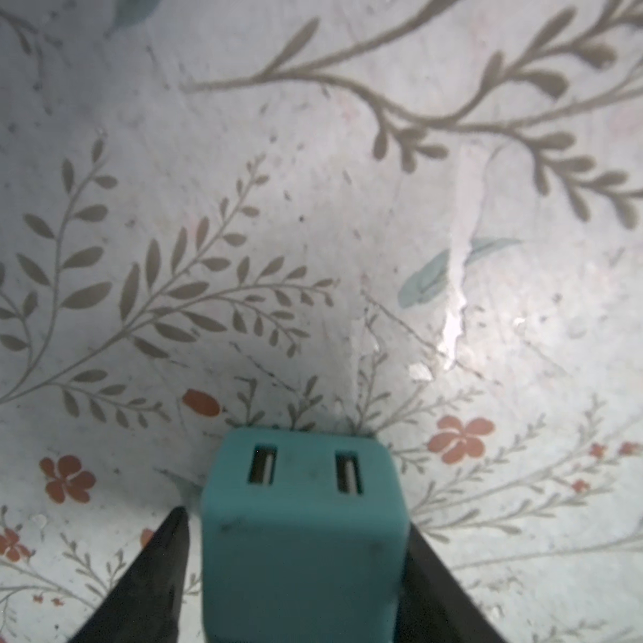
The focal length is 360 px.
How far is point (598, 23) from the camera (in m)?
0.058
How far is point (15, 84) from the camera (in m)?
0.069
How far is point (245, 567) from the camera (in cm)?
7.1
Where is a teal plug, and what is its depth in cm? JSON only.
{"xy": [306, 523], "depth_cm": 6.9}
